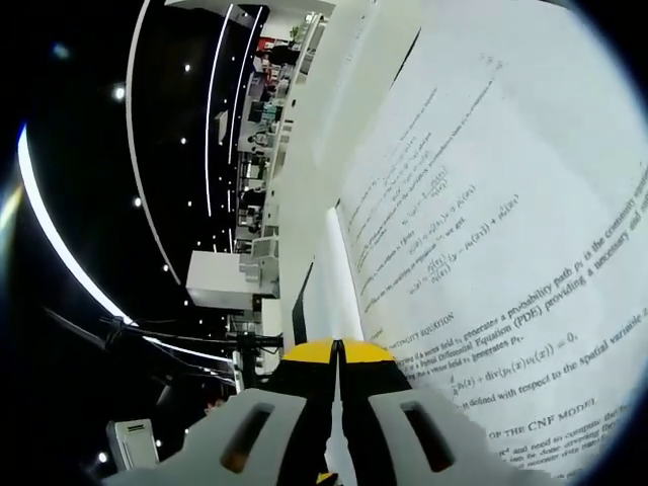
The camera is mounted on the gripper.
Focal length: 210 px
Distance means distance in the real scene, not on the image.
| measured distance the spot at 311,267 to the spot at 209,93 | 533.2 centimeters |
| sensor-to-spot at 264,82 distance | 343.9 centimeters |
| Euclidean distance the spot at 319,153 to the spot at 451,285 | 28.3 centimeters |
